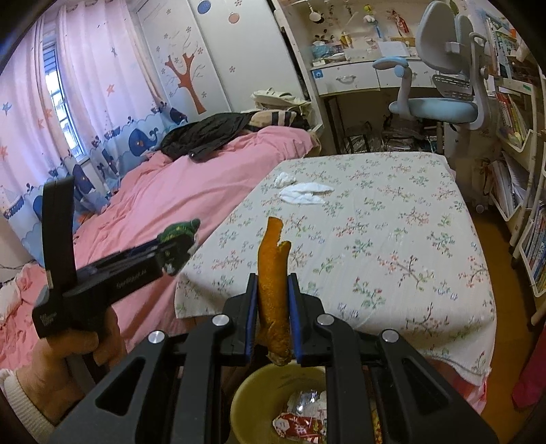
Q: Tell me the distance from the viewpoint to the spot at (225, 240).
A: 406 mm
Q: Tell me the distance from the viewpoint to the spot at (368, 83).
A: 952 mm
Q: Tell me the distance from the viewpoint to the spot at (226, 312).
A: 85 mm
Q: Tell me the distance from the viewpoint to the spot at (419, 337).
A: 170 mm
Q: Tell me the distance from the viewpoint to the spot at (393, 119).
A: 1308 mm
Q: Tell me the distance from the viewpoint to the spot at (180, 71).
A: 1270 mm
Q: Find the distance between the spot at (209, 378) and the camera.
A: 47 mm
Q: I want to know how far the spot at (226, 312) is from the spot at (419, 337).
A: 221 mm
